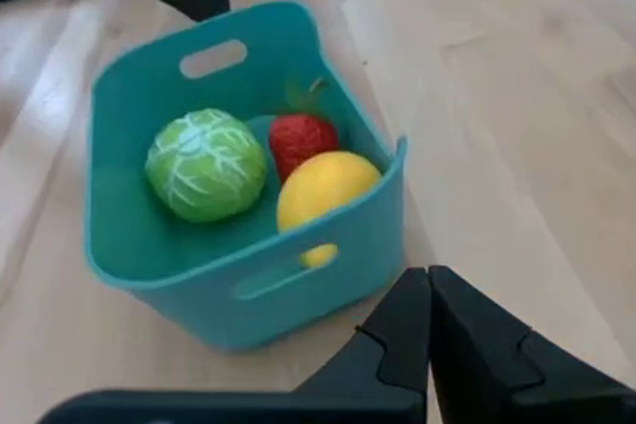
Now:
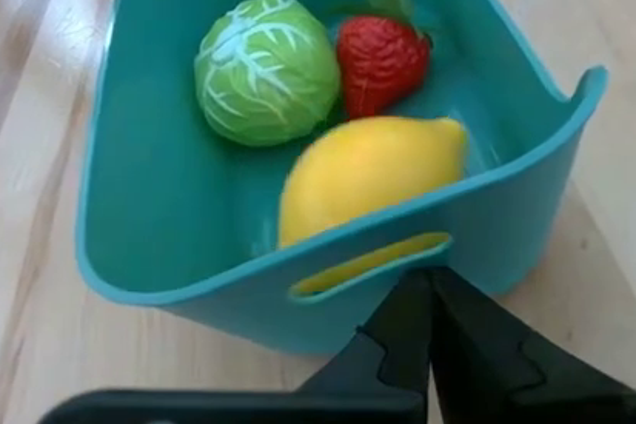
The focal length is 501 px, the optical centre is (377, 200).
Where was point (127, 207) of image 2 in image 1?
[102, 231]
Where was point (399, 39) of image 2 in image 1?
[317, 129]
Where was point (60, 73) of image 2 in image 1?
[44, 135]
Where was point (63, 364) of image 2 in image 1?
[26, 363]
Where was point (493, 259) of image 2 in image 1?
[349, 277]
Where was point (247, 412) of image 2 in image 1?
on the gripper
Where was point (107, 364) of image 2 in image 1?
[63, 362]
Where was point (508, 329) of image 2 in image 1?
on the gripper
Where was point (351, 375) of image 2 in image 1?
on the gripper
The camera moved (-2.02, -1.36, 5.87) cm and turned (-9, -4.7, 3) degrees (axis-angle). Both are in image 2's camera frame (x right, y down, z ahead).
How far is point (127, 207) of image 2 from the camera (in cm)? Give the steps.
Same point in image 1: (102, 231)
Lens distortion: small
With the camera's turn undone = (102, 231) rotated by (9, 4.7, -3) degrees = (153, 165)
Disparity in y = 165 - 207 = -42 px
Pixels from centre = 165 - 200 = -35 px
Depth = (focal length × move down - pixels from centre × move ahead) / disparity = (501 × (-1.36) - (-35) × 5.87) / (-42) = (-681.36 - (-205.45)) / (-42) = -475.91 / (-42) = 11.3 cm
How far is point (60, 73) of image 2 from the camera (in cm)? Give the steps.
Same point in image 1: (44, 135)
Lens distortion: small
With the camera's turn undone = (44, 135) rotated by (9, 4.7, -3) degrees = (87, 74)
Disparity in x = 87 - 60 = 27 px
Pixels from centre = 87 - 377 = -290 px
Depth = (focal length × move right - pixels from centre × move ahead) / disparity = (501 × (-2.02) - (-290) × 5.87) / 27 = (-1012.02 - (-1702.3)) / 27 = 690.28 / 27 = 25.6 cm
